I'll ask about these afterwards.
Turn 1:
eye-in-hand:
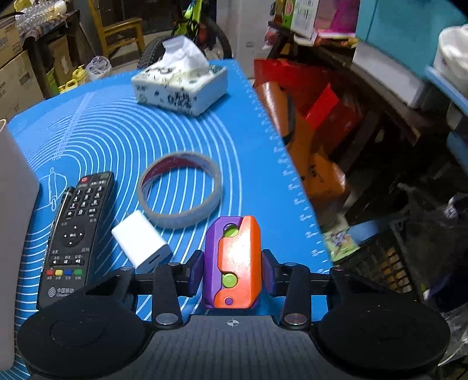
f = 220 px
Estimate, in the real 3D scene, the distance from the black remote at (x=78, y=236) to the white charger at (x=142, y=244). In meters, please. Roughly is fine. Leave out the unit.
0.06
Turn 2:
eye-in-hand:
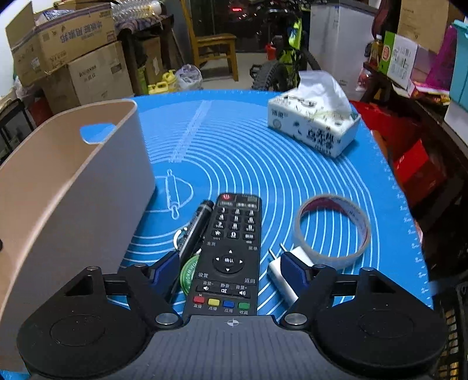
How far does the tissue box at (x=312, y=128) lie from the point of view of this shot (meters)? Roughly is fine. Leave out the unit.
0.29
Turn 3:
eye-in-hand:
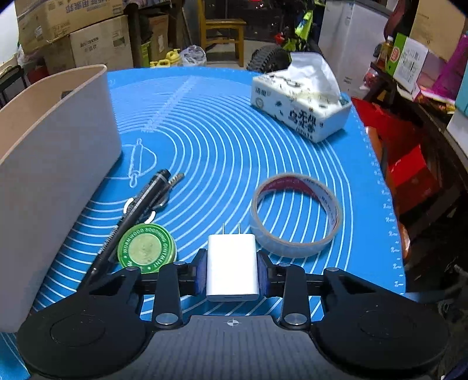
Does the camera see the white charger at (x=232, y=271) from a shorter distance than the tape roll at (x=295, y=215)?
Yes
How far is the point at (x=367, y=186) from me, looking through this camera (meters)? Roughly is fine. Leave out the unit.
0.24
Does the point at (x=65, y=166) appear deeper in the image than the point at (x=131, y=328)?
Yes
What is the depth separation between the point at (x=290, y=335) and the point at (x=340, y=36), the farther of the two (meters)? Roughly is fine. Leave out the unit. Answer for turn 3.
0.83
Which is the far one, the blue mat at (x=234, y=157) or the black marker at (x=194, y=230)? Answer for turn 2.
blue mat
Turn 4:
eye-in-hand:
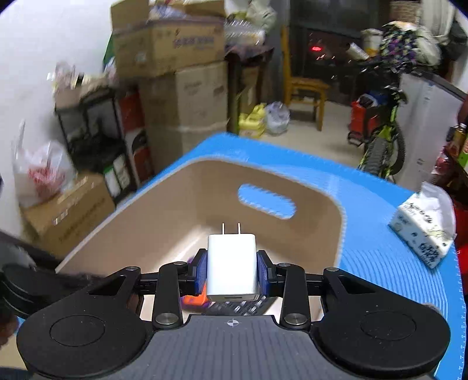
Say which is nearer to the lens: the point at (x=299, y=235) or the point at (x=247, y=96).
point at (x=299, y=235)
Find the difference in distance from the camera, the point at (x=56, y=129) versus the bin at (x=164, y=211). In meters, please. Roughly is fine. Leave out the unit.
0.55
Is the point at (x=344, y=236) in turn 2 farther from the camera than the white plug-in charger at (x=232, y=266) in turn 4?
Yes
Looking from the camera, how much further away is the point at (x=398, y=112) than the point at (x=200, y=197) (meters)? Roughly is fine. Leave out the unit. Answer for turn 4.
0.91
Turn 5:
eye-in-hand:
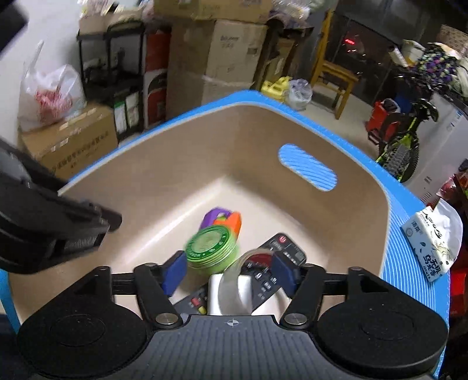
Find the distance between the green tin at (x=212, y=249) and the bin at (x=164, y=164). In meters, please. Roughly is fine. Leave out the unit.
0.09
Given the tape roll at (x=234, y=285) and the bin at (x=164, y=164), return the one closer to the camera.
tape roll
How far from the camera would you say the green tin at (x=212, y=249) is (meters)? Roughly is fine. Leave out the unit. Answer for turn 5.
0.18
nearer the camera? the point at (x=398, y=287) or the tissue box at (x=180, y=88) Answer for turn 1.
tissue box at (x=180, y=88)
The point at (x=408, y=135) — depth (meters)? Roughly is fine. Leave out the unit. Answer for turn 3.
0.64
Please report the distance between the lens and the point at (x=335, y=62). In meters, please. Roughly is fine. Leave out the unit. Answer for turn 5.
2.23
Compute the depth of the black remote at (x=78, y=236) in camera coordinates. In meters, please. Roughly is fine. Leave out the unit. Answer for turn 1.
0.15
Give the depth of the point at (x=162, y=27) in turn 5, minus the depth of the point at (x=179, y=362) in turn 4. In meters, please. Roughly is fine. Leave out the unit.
0.66
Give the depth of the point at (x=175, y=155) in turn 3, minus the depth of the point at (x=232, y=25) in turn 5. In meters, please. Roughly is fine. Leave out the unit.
-0.39
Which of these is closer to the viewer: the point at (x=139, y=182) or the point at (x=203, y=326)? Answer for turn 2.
point at (x=203, y=326)
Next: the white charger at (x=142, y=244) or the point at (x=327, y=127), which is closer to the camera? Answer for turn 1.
white charger at (x=142, y=244)
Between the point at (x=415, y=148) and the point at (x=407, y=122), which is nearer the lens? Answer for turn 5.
point at (x=415, y=148)
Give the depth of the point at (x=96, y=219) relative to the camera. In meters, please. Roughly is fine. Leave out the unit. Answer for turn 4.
0.87
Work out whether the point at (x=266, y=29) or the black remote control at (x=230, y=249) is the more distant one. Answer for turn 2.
point at (x=266, y=29)
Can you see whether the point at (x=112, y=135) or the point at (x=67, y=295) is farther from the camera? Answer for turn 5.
point at (x=112, y=135)
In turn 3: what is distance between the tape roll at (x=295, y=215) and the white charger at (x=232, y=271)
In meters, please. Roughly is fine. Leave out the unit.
0.11
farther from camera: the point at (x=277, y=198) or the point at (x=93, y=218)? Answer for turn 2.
point at (x=277, y=198)
